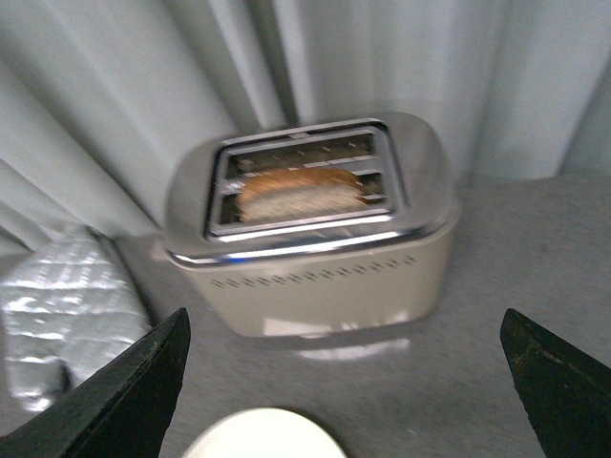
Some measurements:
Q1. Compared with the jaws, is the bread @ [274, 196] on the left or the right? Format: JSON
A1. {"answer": "left"}

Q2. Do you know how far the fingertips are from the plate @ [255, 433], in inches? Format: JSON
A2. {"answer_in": 13}

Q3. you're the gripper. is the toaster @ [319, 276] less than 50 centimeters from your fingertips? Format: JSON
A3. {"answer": true}

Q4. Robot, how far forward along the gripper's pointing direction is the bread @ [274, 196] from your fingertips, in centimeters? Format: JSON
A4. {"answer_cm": 18}

